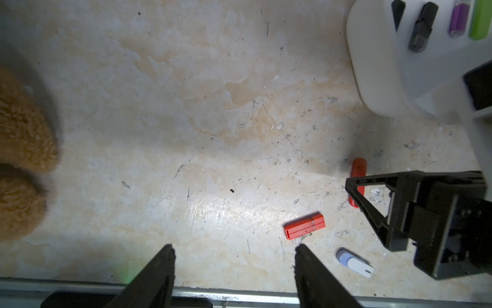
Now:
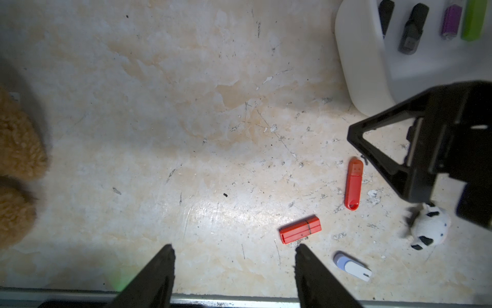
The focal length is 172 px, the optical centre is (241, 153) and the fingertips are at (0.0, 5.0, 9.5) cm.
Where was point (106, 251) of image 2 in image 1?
[114, 244]
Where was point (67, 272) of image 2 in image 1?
[76, 264]
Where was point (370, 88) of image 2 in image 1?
[382, 88]
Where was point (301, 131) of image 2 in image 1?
[307, 130]
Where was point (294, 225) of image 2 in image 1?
[299, 221]
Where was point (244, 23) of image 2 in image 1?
[253, 23]
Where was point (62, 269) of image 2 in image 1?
[71, 261]
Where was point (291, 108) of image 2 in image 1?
[297, 107]
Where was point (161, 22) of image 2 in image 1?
[173, 20]
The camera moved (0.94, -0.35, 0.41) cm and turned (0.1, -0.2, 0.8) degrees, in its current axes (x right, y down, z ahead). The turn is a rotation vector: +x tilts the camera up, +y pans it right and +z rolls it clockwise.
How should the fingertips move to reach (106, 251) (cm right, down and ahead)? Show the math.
Same point in image 1: (114, 244)
Lens distortion: small
With the camera's turn undone = (114, 244) rotated by (-0.1, 0.2, -0.8) degrees = (116, 246)
Disparity in x = 116 - 106 = 10 px
Pixels from centre = 116 - 241 = -125 px
Depth = (focal length * move right - pixels from centre * move ahead) / disparity = (172 * 0.94 - (-125) * 0.41) / 10 = (161.68 - (-51.25)) / 10 = 212.93 / 10 = 21.3 cm
Right of the camera: about -16.8 cm
Down from the camera: about 11.4 cm
Offset = (right, down, depth) - fingertips = (-16.8, 11.4, 21.3) - (0.0, 5.0, 9.5) = (-16.8, 6.4, 11.8) cm
If I closed now, would that point be between the fingertips? no
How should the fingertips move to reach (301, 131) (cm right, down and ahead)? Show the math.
Same point in image 1: (307, 130)
Lens distortion: small
With the camera's turn undone = (307, 130) rotated by (-0.1, 0.2, -0.8) degrees = (307, 129)
Disparity in x = 307 - 301 = 6 px, too small to triangulate
Depth by eye: about 22.0 cm
Right of the camera: about 7.7 cm
Down from the camera: about -2.6 cm
Offset = (right, down, depth) - fingertips = (7.7, -2.6, 22.0) - (0.0, 5.0, 9.5) = (7.7, -7.6, 12.5) cm
If I closed now, would that point be between the fingertips? no
